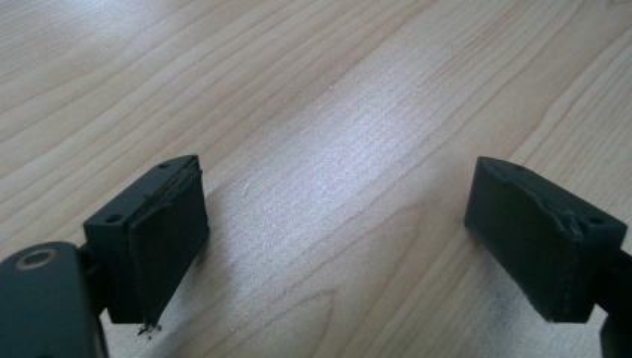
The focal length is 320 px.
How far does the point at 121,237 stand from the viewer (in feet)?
0.20

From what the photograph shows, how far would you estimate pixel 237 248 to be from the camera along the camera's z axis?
0.327ft

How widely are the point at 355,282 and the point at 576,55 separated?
135mm

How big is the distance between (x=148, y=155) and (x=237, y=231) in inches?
1.69

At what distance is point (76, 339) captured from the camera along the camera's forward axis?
0.05 m

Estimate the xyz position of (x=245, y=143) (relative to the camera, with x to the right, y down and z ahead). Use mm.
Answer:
(-25, -13, 115)

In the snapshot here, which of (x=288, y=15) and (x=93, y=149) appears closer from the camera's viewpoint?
(x=93, y=149)

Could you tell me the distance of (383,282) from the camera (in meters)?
0.10

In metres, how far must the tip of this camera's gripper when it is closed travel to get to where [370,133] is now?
0.02

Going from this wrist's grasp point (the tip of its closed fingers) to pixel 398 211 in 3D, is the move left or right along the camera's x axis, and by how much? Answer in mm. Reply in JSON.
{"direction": "right", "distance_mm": 17}

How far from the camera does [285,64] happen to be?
130 millimetres

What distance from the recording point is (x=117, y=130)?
116mm

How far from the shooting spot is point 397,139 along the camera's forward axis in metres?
0.12

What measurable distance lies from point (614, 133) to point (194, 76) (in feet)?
0.53

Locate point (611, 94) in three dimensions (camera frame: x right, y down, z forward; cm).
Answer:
(11.8, -3.4, 12.8)

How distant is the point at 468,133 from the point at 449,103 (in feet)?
0.05

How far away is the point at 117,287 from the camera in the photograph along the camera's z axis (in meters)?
0.06

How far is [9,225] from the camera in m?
0.10

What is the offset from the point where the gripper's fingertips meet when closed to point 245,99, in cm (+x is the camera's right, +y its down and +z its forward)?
(-3.7, -3.2, 1.1)

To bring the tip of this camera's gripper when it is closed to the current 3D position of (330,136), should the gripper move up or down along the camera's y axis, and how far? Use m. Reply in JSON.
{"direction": "up", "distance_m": 0.017}

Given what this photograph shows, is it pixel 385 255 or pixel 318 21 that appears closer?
pixel 385 255

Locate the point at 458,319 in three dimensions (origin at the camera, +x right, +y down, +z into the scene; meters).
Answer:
(0.041, 0.041, 0.093)

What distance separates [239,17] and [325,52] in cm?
4.2

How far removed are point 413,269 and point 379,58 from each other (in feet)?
0.28

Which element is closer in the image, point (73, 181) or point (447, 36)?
point (73, 181)
